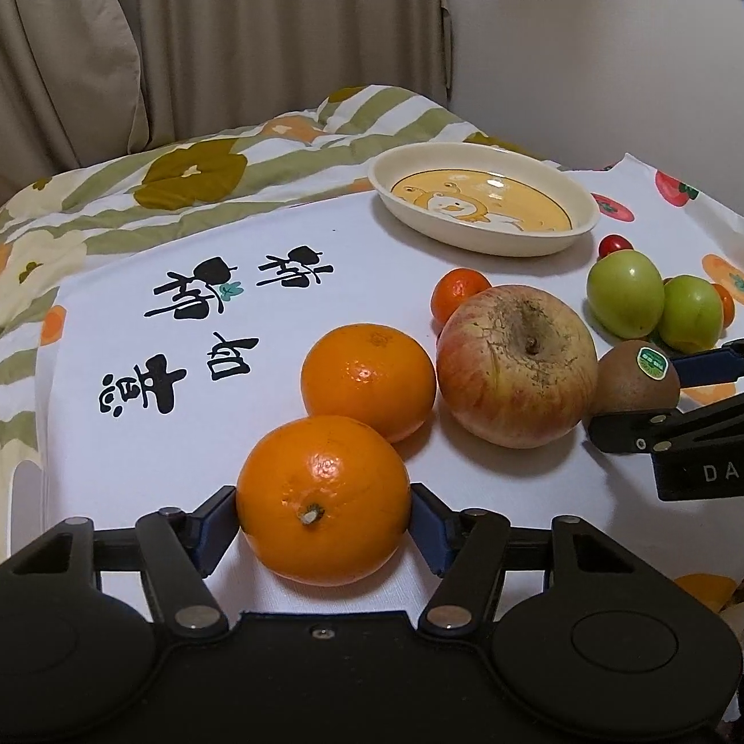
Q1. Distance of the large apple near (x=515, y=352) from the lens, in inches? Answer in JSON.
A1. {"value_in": 5.8}

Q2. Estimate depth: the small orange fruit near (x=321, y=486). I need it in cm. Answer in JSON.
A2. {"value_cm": 12.3}

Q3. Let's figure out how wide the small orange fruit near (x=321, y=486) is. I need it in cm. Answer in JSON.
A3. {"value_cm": 5.5}

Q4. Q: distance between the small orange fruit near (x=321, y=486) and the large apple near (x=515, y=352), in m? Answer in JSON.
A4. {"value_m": 0.088}

